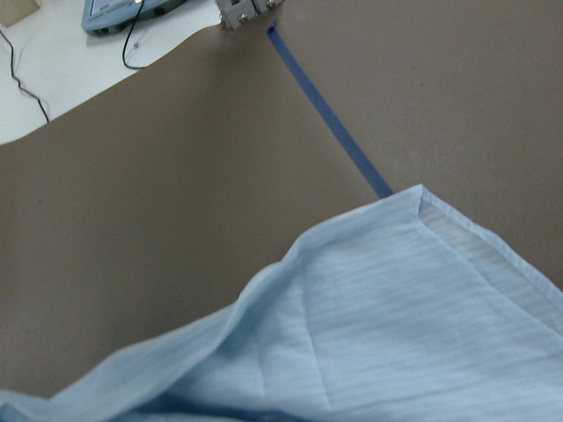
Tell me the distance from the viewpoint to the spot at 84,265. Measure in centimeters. about 33.4 cm
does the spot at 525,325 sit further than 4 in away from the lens yes
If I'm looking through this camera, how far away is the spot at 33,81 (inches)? about 28.9 in
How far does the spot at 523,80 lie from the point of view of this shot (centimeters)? about 29.2 cm
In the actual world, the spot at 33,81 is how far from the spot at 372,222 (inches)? about 28.8 in
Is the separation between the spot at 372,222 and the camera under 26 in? yes
